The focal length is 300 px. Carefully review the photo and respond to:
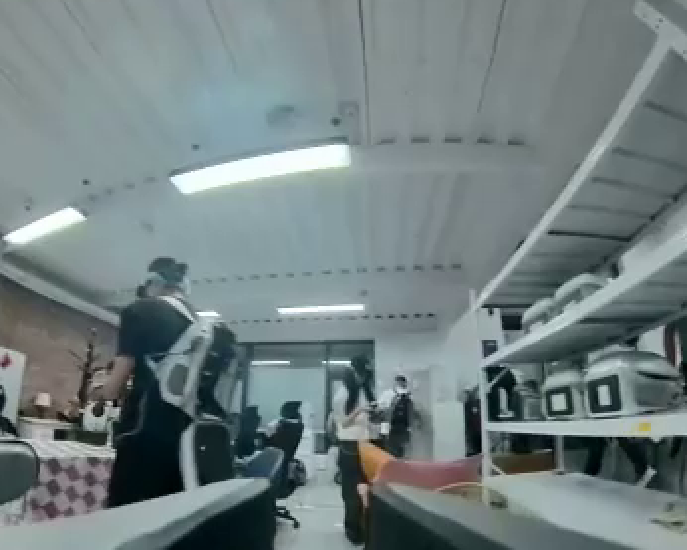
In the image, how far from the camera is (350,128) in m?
1.98

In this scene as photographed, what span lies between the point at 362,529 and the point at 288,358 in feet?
13.13

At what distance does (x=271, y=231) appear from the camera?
9.940 ft

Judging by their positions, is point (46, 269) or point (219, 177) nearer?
point (219, 177)

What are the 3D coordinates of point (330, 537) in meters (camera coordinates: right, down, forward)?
(-0.073, 2.186, 1.905)

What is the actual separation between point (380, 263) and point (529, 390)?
237.6cm

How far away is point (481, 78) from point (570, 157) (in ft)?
3.52

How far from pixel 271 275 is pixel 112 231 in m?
1.99

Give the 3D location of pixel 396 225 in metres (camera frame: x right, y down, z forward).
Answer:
(0.522, -0.499, 2.995)

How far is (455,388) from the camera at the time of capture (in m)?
4.84

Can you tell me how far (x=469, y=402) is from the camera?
464.9 cm

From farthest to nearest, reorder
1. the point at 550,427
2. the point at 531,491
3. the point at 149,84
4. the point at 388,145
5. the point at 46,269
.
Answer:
the point at 46,269, the point at 388,145, the point at 149,84, the point at 531,491, the point at 550,427

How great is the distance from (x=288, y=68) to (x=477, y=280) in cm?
345.2

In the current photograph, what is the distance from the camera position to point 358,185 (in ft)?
8.19

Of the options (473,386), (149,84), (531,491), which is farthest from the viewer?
(473,386)

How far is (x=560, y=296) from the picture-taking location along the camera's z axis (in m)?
1.33

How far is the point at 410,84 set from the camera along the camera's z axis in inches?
66.47

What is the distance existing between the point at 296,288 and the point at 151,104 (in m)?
2.88

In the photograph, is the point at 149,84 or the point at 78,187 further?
the point at 78,187

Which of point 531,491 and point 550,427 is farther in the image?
point 531,491

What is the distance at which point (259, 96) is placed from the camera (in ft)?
5.65

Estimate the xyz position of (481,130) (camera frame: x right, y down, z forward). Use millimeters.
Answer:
(949, -1024, 1954)

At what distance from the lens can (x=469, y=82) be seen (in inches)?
64.69
